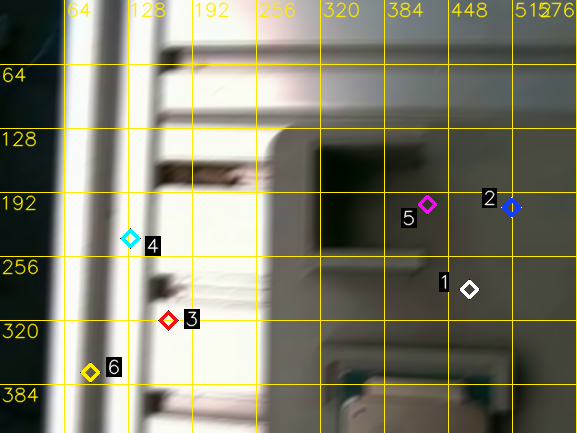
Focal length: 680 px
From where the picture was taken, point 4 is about 23.3 cm away.
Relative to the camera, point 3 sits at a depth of 23.3 cm.
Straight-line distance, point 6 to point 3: 3.3 cm.
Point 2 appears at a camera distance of 21.2 cm.
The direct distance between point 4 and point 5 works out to 10.0 cm.
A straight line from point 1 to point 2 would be 2.8 cm long.
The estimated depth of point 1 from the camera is 21.1 cm.
